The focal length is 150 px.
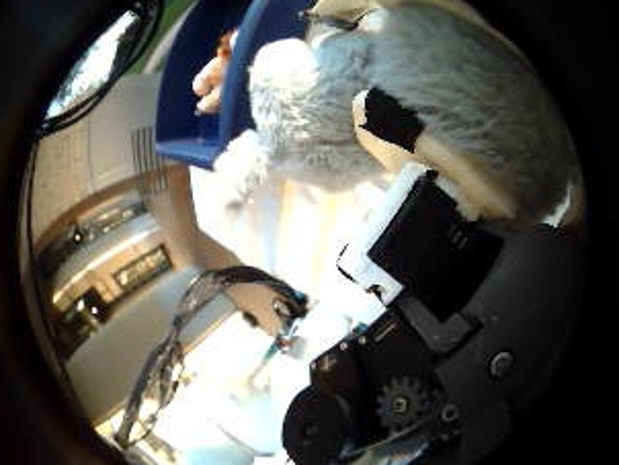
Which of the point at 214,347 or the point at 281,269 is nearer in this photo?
the point at 281,269

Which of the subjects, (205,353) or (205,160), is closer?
(205,160)

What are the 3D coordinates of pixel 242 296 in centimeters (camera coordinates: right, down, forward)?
(-113.9, 110.0, 239.5)

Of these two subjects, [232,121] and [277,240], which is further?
[277,240]

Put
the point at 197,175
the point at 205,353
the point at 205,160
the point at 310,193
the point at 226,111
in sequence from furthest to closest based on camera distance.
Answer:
the point at 205,353 → the point at 197,175 → the point at 310,193 → the point at 205,160 → the point at 226,111

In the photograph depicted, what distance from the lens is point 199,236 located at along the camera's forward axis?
2.333 meters

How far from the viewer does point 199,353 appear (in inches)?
73.82

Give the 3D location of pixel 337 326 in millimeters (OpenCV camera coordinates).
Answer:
(53, 176, 258)

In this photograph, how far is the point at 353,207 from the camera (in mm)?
168

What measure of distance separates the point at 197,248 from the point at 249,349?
2191mm

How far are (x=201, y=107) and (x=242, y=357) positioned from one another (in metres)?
3.232

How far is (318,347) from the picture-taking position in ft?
0.720

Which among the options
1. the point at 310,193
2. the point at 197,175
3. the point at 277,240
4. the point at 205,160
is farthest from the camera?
the point at 197,175

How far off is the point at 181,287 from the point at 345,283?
4.346m

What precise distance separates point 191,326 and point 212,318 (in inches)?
18.99

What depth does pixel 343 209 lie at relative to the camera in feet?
0.575

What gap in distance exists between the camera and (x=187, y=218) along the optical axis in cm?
233.4

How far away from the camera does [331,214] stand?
7.27 inches

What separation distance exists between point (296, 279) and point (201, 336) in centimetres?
332.3

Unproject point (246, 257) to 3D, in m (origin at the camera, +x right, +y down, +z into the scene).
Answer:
(-0.135, 0.054, 0.316)

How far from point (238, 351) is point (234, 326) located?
51.8 cm

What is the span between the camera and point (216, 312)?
2.669m

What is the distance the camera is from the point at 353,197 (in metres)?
0.164
